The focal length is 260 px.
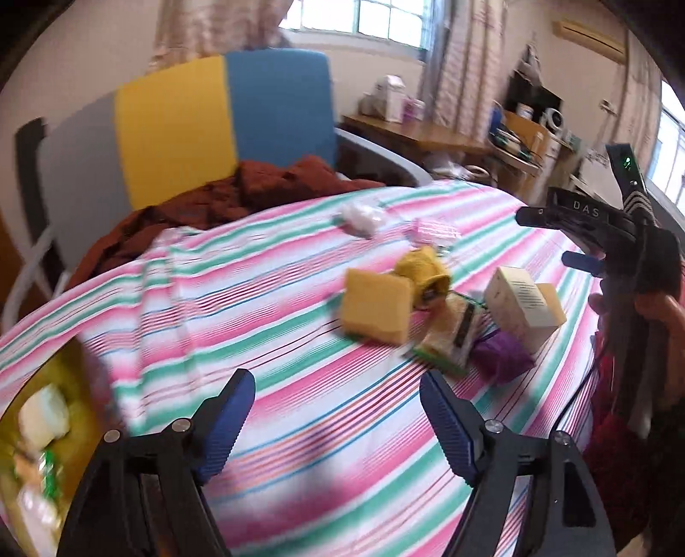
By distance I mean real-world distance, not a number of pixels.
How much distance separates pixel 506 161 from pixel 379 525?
5.970 ft

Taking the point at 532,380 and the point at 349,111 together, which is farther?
the point at 349,111

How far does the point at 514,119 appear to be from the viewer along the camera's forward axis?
1.339 m

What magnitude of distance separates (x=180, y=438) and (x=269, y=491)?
0.438 ft

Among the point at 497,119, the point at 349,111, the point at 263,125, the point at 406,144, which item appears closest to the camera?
the point at 263,125

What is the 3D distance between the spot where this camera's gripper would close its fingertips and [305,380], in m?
0.104

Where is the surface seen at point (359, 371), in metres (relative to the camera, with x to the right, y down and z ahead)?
(0.021, 0.065, 0.234)

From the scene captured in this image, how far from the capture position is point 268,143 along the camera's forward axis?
744 millimetres

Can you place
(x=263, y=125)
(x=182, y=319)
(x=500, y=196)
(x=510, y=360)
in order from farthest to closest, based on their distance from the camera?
(x=263, y=125)
(x=500, y=196)
(x=182, y=319)
(x=510, y=360)

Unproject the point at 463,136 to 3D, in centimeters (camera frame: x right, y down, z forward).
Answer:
(64.4, -83.2, 104.6)

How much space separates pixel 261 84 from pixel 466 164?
982 mm

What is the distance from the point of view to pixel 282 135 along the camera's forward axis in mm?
751

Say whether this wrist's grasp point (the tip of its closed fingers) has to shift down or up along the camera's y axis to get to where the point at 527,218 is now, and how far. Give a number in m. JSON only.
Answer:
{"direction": "up", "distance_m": 0.106}

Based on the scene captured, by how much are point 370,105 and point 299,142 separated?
21.86 inches

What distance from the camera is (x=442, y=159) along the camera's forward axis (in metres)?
0.915

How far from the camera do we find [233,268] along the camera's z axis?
31.3 cm

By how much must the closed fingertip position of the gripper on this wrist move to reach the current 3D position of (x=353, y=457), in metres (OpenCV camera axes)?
(0.014, 0.088, 0.048)

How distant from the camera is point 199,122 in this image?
59.9 centimetres

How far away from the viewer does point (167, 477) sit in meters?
0.048

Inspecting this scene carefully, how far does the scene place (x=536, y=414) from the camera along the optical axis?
0.196 m

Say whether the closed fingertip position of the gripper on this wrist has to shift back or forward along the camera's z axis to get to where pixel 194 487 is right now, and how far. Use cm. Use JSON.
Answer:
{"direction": "back", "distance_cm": 8.3}

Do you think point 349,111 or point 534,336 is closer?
point 534,336

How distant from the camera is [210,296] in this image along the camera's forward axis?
11.00 inches

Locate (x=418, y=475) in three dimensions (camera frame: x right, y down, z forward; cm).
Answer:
(6.5, 13.9, 16.8)

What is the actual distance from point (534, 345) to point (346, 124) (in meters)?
1.231

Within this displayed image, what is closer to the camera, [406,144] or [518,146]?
[406,144]

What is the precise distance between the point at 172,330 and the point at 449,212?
482 millimetres
